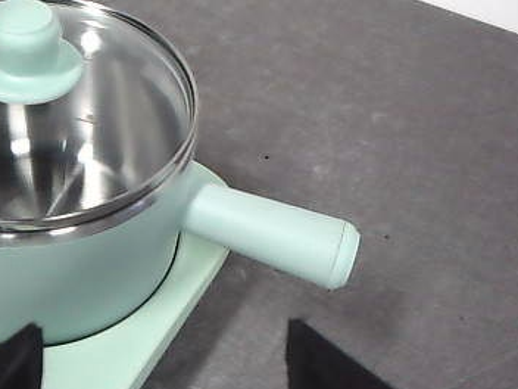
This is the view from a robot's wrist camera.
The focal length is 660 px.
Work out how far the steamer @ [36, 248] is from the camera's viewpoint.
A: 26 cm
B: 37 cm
A: 26 cm
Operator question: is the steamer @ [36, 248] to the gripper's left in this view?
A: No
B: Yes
B: Yes
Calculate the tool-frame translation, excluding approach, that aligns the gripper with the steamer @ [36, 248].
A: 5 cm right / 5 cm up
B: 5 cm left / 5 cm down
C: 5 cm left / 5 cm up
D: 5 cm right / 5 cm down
B: 5 cm left / 5 cm down
